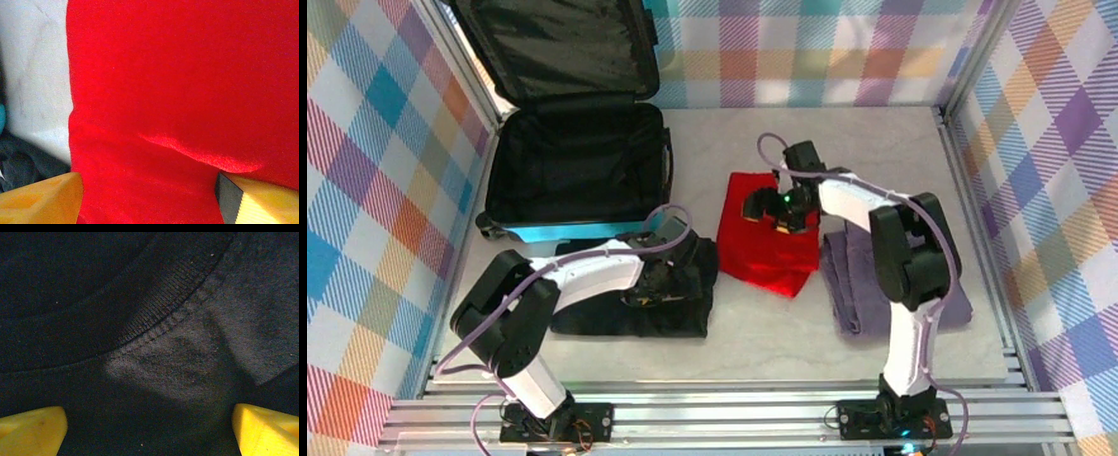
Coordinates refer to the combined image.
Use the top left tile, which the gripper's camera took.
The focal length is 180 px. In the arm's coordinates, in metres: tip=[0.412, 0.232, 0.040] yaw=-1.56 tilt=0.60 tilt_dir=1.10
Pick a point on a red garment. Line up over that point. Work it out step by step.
Red garment: at (187, 70)
Going straight down, the gripper lands at: (166, 166)
Error right in the picture ≈ 0.012 m
Error up in the picture ≈ 0.055 m
Picture right, in the arm's axes = (cos(yaw), sin(yaw)) = (cos(-1.56), sin(-1.56)) = (0.011, -1.000)
Picture up, in the arm's axes = (-sin(yaw), cos(yaw)) = (1.000, 0.011)
Move = error right × picture right + error up × picture up = 0.012 × (0.011, -1.000) + 0.055 × (1.000, 0.011) = (0.055, -0.011) m
Target = tip + move = (0.412, 0.232) + (0.055, -0.011) = (0.467, 0.221) m
Length of the move = √(0.055² + (-0.011)²) = 0.056 m
Already lined up (within 0.02 m)? 0.056 ≥ 0.02, so no
